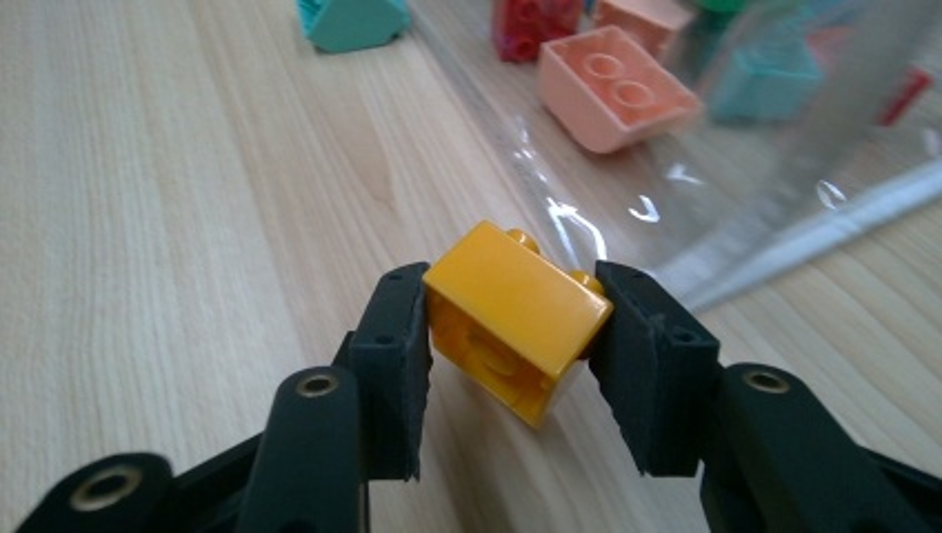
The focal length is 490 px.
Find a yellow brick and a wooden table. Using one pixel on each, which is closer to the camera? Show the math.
Yellow brick: at (512, 327), depth ≈ 8.1 cm
Wooden table: at (167, 223), depth ≈ 15.1 cm
Comparison: 8.1 < 15.1
Answer: yellow brick
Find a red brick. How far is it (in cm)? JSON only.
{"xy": [536, 25], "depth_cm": 18.4}
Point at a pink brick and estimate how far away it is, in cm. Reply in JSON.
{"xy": [614, 98], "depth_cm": 15.5}
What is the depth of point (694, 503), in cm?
11.3
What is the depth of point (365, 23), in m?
0.19
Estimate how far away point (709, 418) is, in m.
0.07
